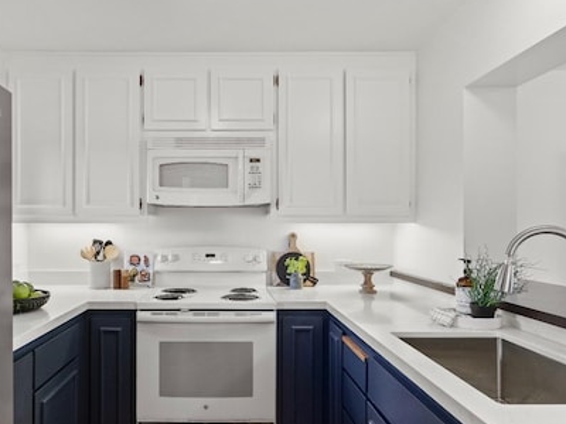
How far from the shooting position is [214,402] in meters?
2.39

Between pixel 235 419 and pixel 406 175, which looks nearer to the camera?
pixel 235 419

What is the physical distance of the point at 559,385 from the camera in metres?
1.52

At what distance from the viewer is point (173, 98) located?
289 centimetres

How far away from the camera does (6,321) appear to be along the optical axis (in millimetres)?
1041

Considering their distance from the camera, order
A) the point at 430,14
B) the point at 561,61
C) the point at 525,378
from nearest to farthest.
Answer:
the point at 525,378 < the point at 561,61 < the point at 430,14

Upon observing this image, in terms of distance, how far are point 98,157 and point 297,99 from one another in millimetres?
1278

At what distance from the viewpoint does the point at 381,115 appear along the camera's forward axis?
305cm

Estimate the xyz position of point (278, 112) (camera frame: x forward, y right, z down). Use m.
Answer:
(2.97, -0.04, -0.61)

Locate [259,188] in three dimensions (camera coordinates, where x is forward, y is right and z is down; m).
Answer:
(2.91, -0.15, -0.14)

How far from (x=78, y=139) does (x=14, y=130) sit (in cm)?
39

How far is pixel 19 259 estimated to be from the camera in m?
2.90

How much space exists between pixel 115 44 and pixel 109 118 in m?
0.43

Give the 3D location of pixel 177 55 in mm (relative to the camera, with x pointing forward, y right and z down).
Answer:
(2917, -655, -959)

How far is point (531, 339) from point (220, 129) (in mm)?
1956

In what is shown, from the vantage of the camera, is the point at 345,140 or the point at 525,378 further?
the point at 345,140

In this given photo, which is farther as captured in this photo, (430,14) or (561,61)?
(430,14)

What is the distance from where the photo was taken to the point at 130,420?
2379 mm

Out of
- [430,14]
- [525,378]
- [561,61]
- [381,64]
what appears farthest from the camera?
[381,64]

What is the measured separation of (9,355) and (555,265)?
10.6ft

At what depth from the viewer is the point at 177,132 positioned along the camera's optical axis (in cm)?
288

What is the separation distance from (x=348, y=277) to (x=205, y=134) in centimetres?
135

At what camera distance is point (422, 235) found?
297cm
